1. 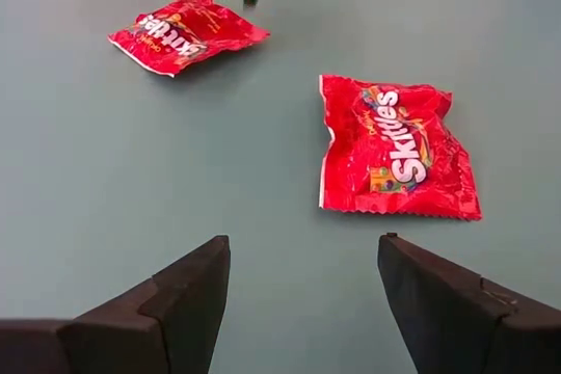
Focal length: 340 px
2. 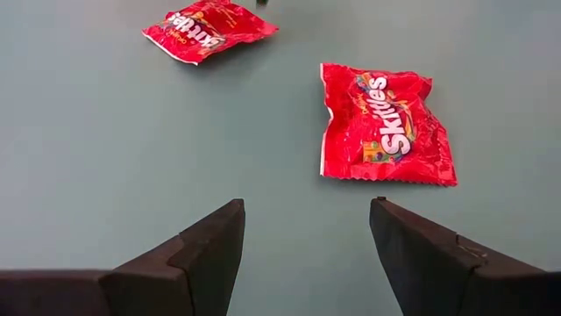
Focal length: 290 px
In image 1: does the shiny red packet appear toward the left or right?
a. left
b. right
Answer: b
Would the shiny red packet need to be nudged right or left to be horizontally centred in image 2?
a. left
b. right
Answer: a
